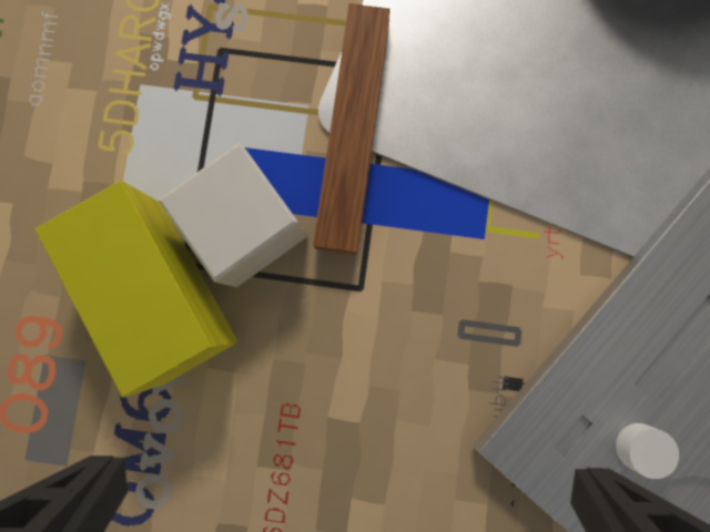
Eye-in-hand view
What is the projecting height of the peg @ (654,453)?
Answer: about 13 millimeters
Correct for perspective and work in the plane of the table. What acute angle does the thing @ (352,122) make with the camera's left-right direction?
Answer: about 82°
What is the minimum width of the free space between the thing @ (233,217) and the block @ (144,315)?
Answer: about 8 millimeters
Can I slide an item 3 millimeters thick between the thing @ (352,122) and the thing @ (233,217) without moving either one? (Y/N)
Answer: Y
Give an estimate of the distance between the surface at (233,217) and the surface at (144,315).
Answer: about 54 millimeters
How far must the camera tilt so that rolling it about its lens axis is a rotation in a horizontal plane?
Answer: about 5°
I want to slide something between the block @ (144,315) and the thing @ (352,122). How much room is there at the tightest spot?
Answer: about 55 millimeters
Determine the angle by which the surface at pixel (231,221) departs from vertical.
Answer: about 90°
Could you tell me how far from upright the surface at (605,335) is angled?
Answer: about 90°
